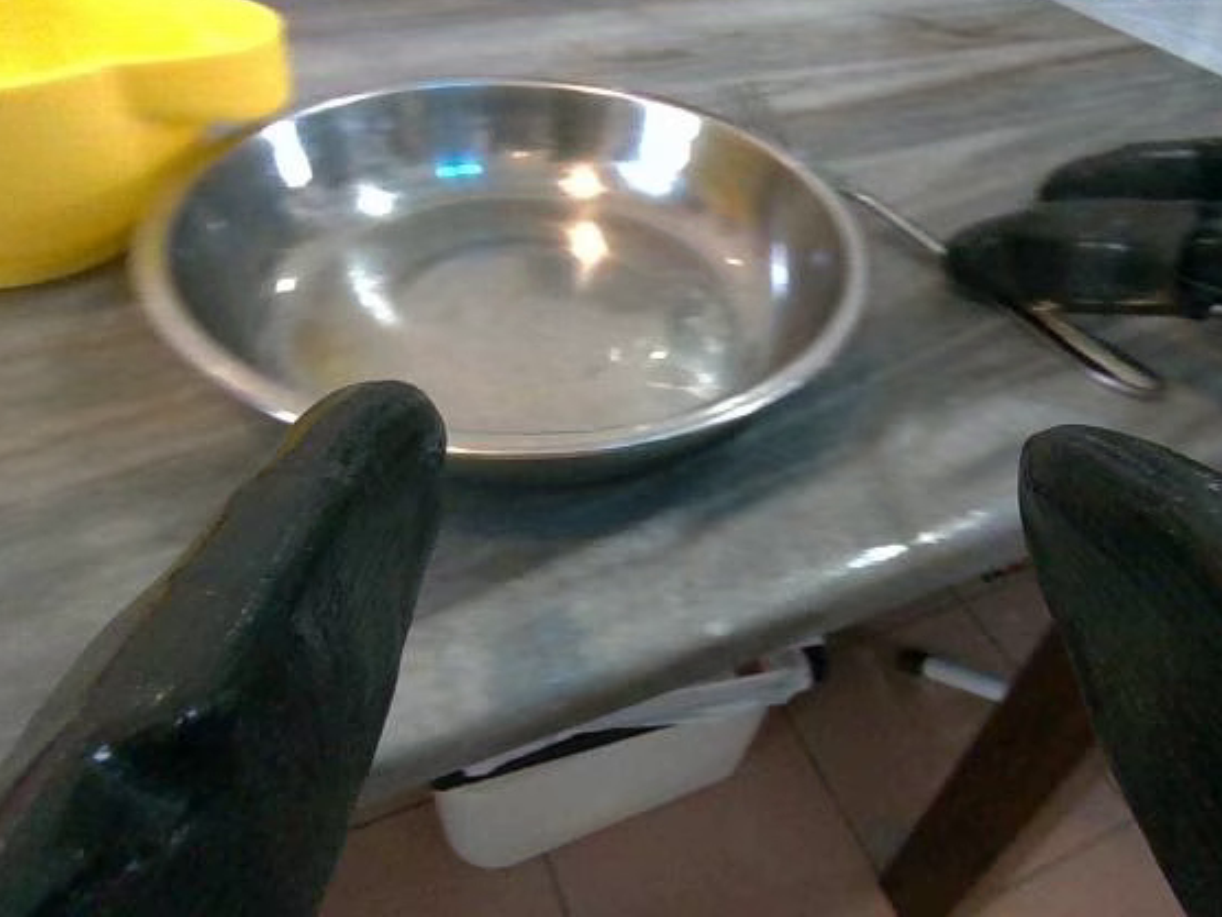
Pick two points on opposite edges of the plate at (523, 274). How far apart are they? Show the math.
Actual size ≈ 15.3 cm
Edge pixels: (156, 213), (856, 330)
Size in the image = √((856 − 156)² + (330 − 213)²) = 710 px
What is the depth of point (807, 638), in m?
0.18
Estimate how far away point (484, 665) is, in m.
0.15
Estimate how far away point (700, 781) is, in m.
0.85
